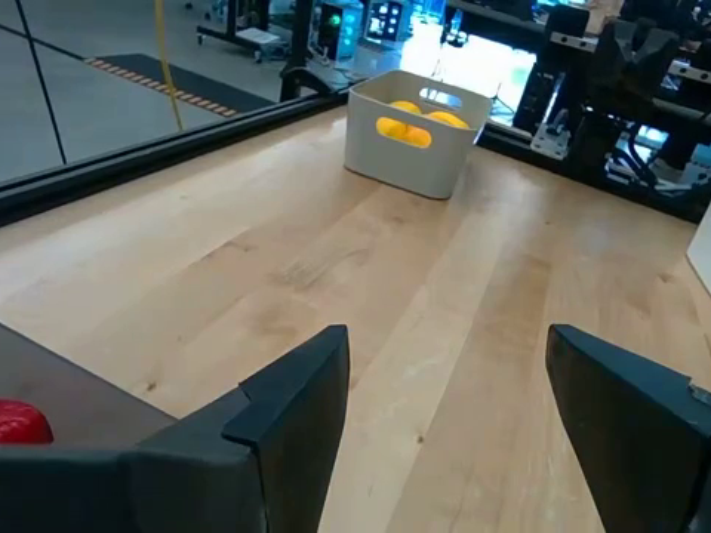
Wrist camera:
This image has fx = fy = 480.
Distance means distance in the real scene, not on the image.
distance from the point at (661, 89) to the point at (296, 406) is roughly 22.2 inches
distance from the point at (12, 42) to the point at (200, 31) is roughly 63.8 inches
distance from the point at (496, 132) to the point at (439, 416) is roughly 23.3 inches
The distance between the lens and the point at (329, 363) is 3.4 inches.
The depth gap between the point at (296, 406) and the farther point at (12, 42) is 131.0 inches.
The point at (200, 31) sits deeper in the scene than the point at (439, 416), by 171.1 inches.
